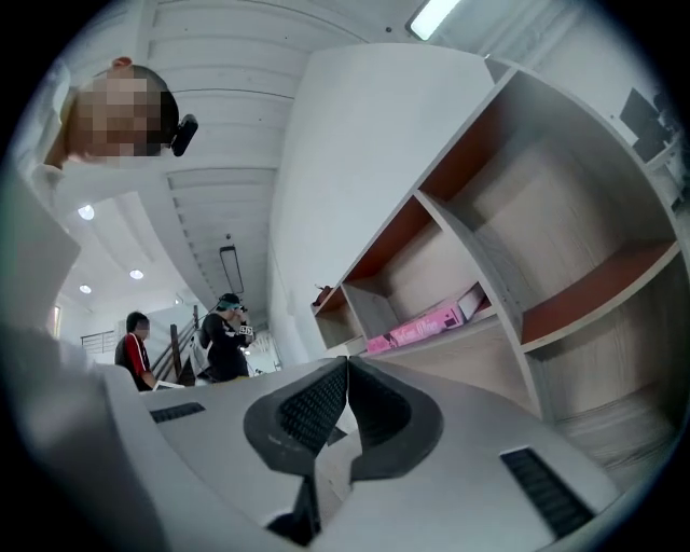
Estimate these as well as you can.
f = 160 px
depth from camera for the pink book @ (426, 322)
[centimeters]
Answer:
Maybe 23.5 centimeters.
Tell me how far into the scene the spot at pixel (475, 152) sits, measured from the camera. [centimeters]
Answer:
Roughly 19.6 centimeters.
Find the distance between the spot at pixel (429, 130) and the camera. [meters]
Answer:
Its depth is about 0.307 meters.
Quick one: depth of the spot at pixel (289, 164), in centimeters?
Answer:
Depth: 115.1 centimeters.
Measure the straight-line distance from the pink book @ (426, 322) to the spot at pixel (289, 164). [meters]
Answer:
1.465 meters or so.
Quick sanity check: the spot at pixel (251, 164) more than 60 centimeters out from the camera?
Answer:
Yes.
